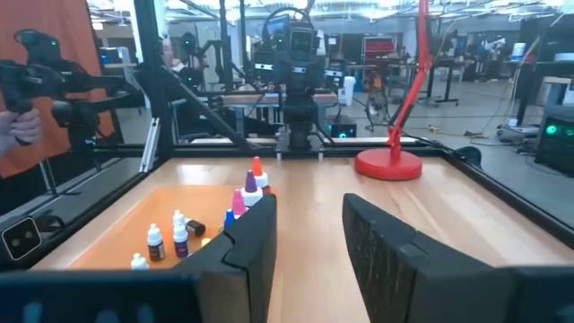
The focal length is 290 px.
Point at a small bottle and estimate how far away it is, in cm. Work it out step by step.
Location: (156, 248)
Endpoints: (151, 223), (158, 260)
Apparent size = sqrt((158 - 151)^2 + (260 - 223)^2) = 38 px
Physical size: about 4.9 cm
Depth = focal length * physical size / apparent size = 290 * 4.9 / 38 = 37.4 cm
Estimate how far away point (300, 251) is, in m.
0.394
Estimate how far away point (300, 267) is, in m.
0.364
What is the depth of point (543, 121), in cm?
299.1
